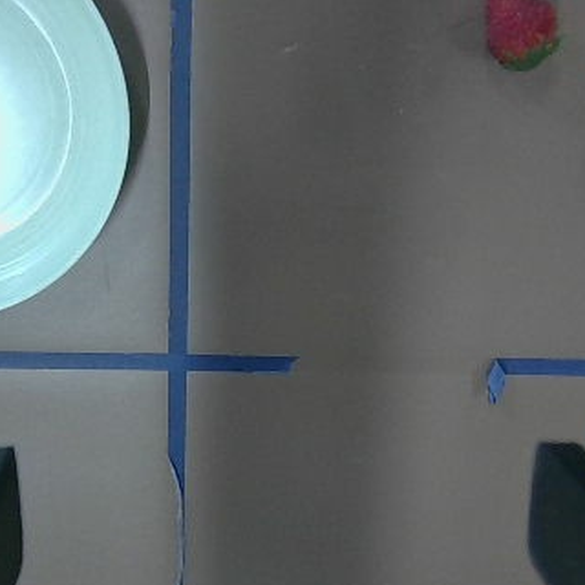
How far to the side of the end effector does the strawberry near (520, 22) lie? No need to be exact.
Around 0.12 m right.

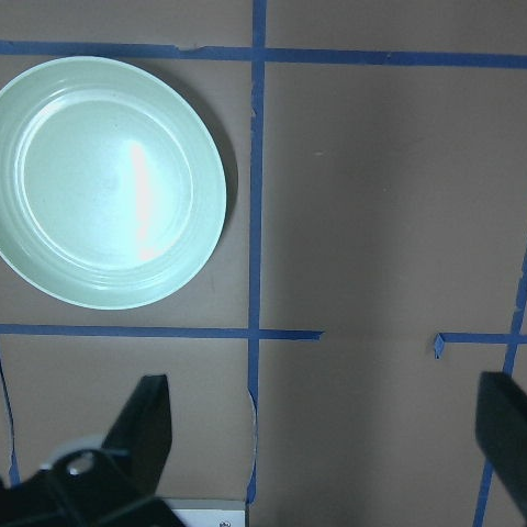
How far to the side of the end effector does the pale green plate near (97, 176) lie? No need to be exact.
Around 0.17 m left.

